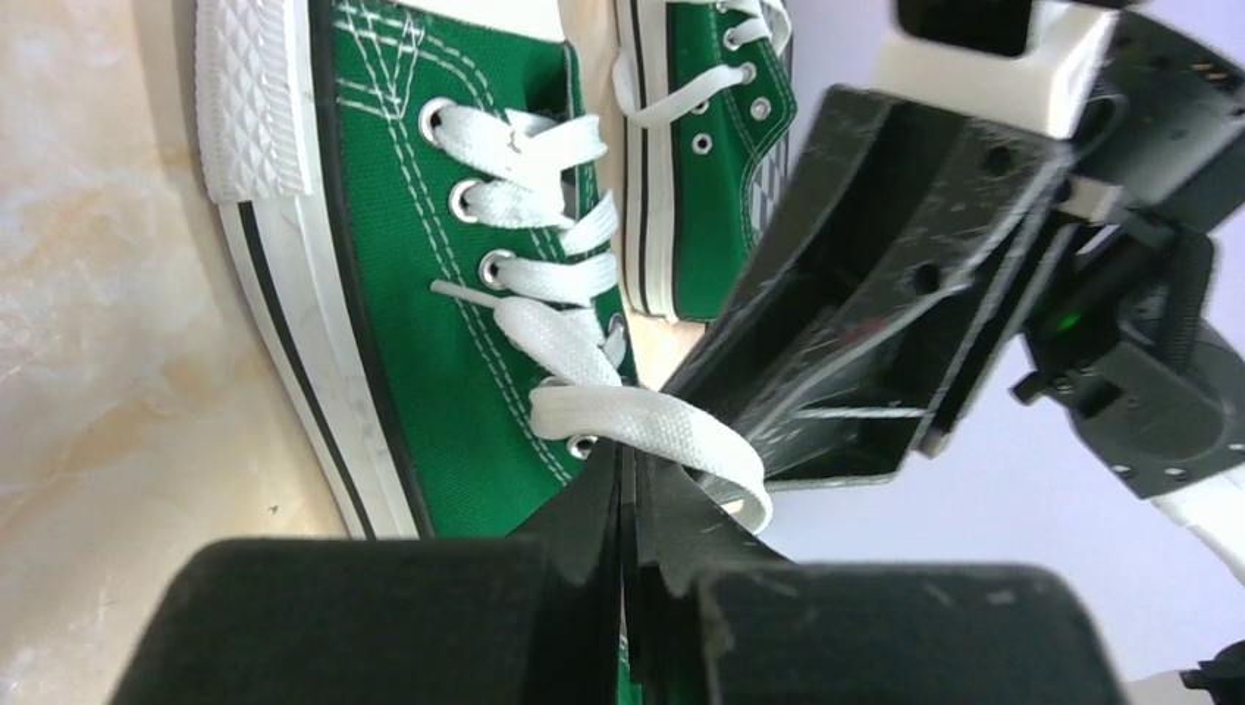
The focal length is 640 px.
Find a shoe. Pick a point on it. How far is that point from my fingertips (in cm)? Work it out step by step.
Where the fingertips would meet: at (632, 435), depth ≈ 14.9 cm
Shoe: at (400, 140), depth ≈ 12.3 cm
Ahead = object depth - fingertip depth = 12.3 - 14.9 = -2.6 cm
Right of the fingertips ≈ -4.6 cm
Down from the fingertips ≈ -6.1 cm
Distance = sqrt(ahead^2 + right^2 + down^2) = sqrt((-2.6)^2 + (-4.6)^2 + (-6.1)^2) = 8.1 cm
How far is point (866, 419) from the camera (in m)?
0.187
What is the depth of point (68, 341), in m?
0.104
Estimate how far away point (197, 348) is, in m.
0.124
